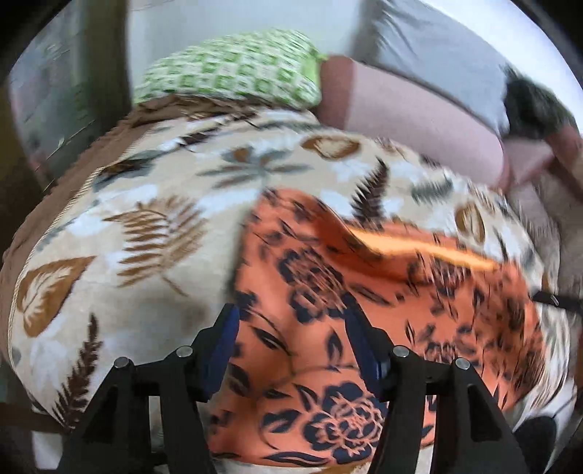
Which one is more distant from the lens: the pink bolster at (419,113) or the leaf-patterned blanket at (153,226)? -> pink bolster
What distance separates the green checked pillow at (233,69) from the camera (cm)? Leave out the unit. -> 39
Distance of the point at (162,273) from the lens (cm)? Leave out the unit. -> 19
